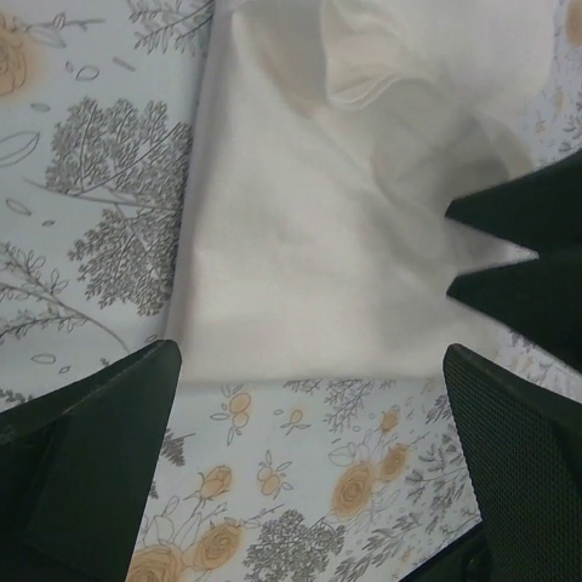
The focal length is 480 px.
**I want to know the distance between the gripper fingertips and the white cloth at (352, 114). In mm, please.**
Estimated at 134 millimetres.

